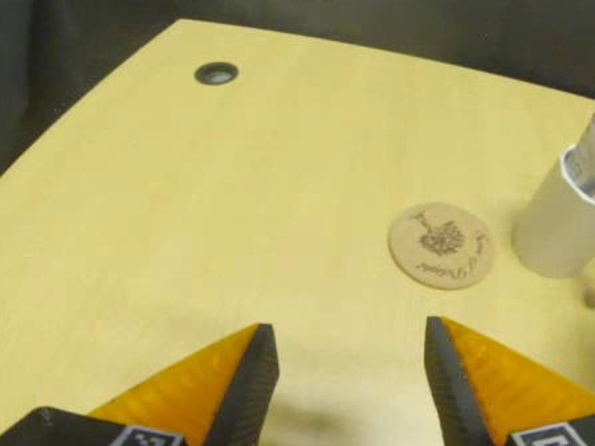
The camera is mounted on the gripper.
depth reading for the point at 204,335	30.2 cm.
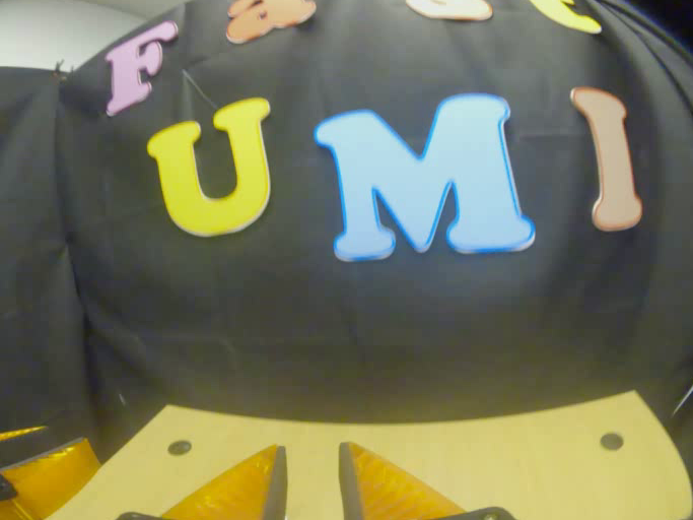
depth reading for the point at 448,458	52.2 cm.
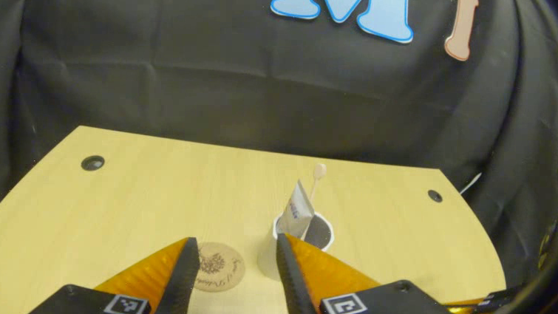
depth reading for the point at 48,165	33.9 cm.
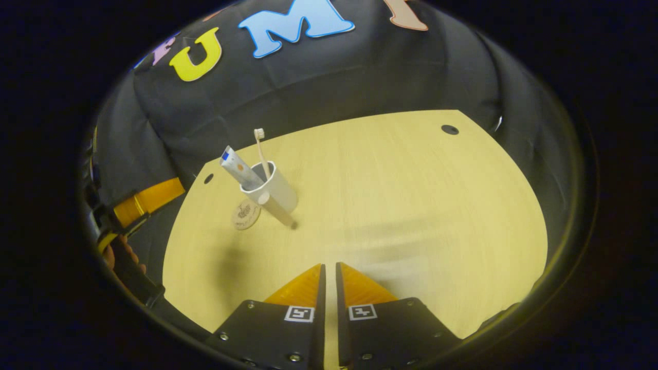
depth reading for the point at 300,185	37.1 cm.
